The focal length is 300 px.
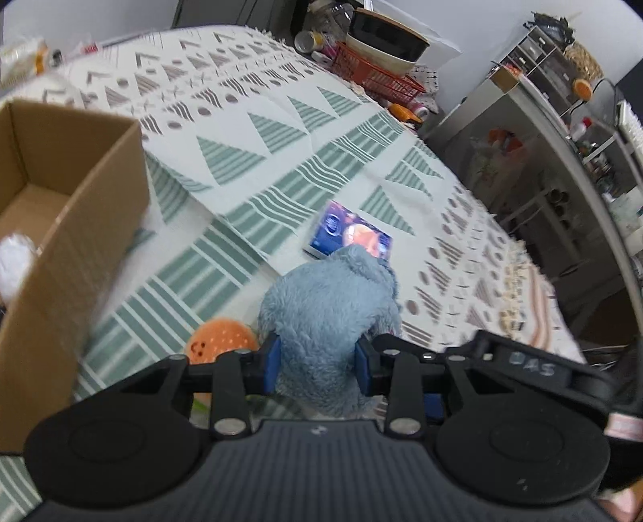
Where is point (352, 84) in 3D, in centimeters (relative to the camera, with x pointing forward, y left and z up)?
(48.0, -6.4, 34.2)

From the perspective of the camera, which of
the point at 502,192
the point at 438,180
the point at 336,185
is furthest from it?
the point at 502,192

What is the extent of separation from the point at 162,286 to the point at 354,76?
1.641ft

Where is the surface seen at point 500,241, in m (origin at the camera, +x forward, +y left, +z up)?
(0.450, -0.316, 0.046)

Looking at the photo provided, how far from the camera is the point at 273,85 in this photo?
374 millimetres

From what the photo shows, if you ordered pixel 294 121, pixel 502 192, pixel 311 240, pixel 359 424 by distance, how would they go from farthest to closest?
pixel 502 192 > pixel 294 121 > pixel 311 240 > pixel 359 424

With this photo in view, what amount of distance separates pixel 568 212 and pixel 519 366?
33.97 inches

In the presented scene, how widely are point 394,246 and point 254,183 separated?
15.9cm

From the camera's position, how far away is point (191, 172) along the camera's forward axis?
0.836 feet

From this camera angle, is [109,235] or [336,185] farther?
[336,185]

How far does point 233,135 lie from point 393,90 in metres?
0.385

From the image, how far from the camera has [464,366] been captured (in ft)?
0.286

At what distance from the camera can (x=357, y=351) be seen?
12.7 centimetres

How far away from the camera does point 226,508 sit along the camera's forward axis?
3.6 cm

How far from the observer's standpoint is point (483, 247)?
41.4cm

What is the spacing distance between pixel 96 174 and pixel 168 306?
10.5 cm

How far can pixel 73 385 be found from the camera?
0.415ft

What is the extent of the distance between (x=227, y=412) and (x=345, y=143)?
372 mm

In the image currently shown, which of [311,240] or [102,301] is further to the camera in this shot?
[311,240]

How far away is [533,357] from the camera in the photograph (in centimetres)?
9.7

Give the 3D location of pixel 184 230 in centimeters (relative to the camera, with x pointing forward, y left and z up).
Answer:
(22.2, 10.7, 3.0)

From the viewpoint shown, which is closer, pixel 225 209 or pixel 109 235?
pixel 109 235

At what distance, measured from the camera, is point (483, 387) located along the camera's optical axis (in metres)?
0.081
